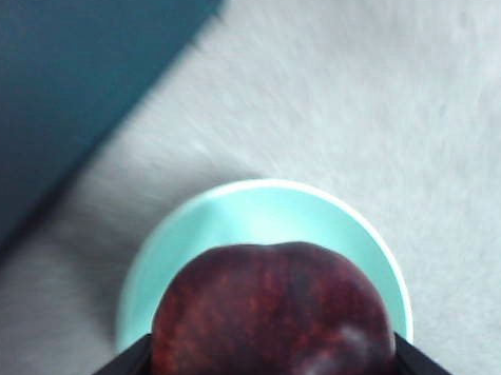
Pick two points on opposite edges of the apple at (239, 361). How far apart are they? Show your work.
Actual size ≈ 5.1 cm
Opposite edges: (152, 361), (393, 361)
Size in the image = 393 − 152 = 241 px
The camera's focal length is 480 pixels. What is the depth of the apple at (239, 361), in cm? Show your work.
Depth = focal length × actual size / size in the image = 480 × 5.1 / 241 = 10.2 cm
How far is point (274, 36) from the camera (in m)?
0.30
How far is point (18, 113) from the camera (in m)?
0.25
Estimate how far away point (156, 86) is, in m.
0.27
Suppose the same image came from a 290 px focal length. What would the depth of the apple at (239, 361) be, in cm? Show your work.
Depth = focal length × actual size / size in the image = 290 × 5.1 / 241 = 6.1 cm
